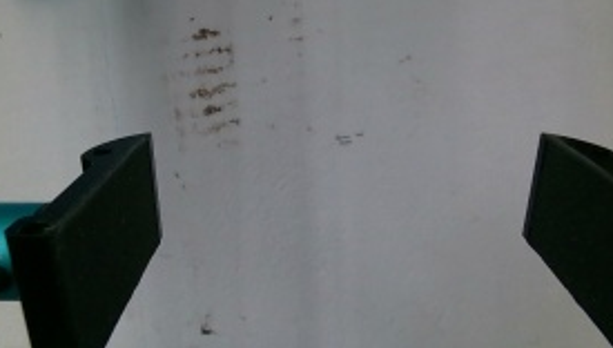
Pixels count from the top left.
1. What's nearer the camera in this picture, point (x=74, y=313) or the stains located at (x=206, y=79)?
point (x=74, y=313)
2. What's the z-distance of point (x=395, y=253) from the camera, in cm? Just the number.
29.4
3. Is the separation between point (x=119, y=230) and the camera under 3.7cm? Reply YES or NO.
NO
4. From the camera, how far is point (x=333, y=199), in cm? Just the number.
29.2
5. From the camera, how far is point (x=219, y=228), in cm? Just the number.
29.8
